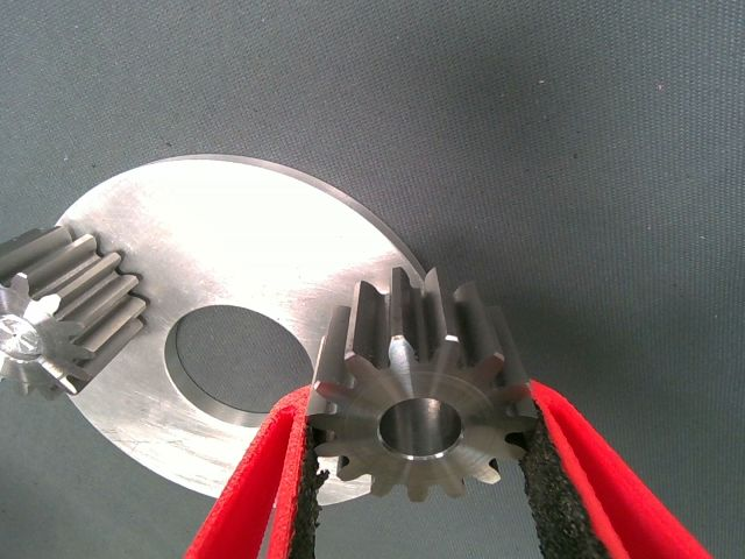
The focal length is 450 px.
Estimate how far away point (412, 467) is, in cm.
8.5
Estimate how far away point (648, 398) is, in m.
0.144
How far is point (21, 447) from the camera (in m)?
0.192
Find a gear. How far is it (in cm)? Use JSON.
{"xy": [438, 369], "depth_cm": 7.5}
